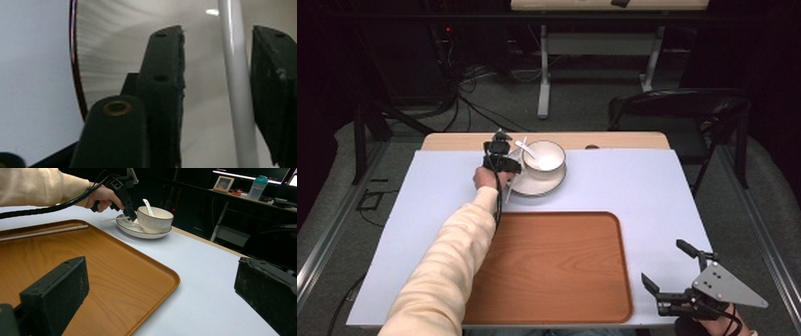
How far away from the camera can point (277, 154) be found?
78mm

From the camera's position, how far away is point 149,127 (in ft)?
0.253

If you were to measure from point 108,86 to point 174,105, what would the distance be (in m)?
0.026

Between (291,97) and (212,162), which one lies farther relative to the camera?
(212,162)

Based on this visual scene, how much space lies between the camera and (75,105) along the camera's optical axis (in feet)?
0.397

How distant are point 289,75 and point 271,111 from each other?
0.039 ft

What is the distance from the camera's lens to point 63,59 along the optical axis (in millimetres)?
124

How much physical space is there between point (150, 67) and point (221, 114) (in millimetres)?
43

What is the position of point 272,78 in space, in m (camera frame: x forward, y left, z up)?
(0.078, -0.029, 0.001)

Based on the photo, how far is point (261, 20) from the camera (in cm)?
12.2

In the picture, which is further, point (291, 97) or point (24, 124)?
point (24, 124)

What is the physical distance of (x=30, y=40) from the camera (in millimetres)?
124

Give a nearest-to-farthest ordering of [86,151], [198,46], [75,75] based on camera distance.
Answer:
1. [86,151]
2. [75,75]
3. [198,46]

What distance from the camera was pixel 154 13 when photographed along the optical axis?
0.383ft

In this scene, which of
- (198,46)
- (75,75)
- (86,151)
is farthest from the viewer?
(198,46)

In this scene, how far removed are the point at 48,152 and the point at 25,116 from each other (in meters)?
0.014

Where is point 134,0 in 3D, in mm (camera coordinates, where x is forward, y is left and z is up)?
(113, 4, 27)

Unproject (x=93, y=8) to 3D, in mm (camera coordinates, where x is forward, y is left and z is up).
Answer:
(99, 15, 22)

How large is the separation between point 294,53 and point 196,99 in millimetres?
42

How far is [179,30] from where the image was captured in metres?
0.113

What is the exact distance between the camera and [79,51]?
9.3cm
